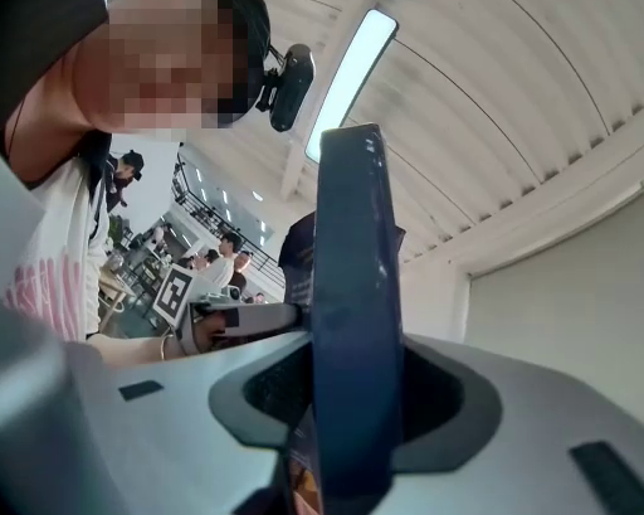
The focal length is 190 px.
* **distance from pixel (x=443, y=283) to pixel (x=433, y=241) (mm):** 507
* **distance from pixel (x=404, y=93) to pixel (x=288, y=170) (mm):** 1338
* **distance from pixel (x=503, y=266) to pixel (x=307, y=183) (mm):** 2218
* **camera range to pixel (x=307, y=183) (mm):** 2183
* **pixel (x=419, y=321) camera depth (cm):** 159.1
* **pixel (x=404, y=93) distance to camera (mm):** 973
